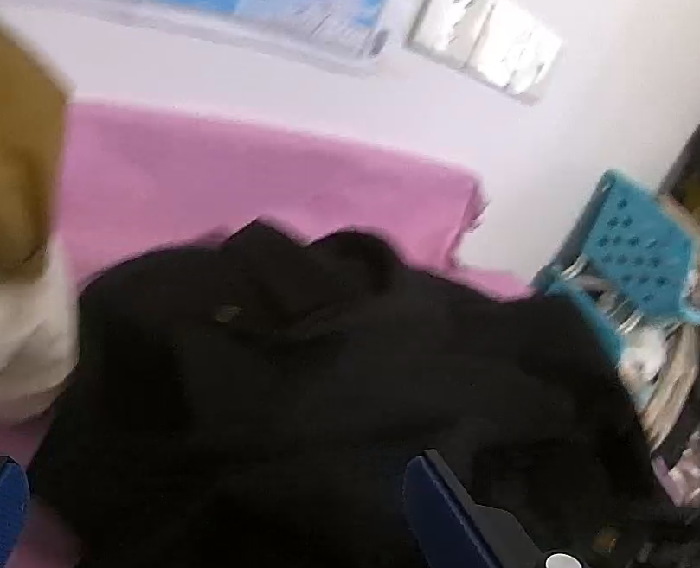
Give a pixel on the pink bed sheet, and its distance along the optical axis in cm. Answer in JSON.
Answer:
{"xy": [258, 175], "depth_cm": 46.4}

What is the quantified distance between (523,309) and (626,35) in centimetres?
51.6

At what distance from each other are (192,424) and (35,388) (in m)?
0.07

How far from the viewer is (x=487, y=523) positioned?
84mm

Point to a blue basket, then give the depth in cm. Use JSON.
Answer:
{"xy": [639, 252], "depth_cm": 83.5}

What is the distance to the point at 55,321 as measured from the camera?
20.9 centimetres

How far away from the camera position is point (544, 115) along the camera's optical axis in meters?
0.66

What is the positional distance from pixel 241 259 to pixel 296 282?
41 mm

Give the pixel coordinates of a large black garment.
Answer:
(318, 417)

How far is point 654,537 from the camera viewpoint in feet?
0.93

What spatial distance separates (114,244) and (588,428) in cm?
40.5

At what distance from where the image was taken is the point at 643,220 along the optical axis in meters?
0.83

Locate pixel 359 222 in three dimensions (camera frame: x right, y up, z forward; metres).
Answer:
(0.011, 0.064, 0.566)

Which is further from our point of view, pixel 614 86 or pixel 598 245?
pixel 598 245

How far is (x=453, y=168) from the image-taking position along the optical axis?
2.050ft

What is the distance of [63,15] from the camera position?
0.29m

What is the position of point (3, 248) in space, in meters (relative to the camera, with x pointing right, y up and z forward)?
(-0.135, 0.016, 0.179)

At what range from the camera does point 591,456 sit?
14.38 inches

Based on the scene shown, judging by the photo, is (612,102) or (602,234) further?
(602,234)

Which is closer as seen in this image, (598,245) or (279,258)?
(279,258)
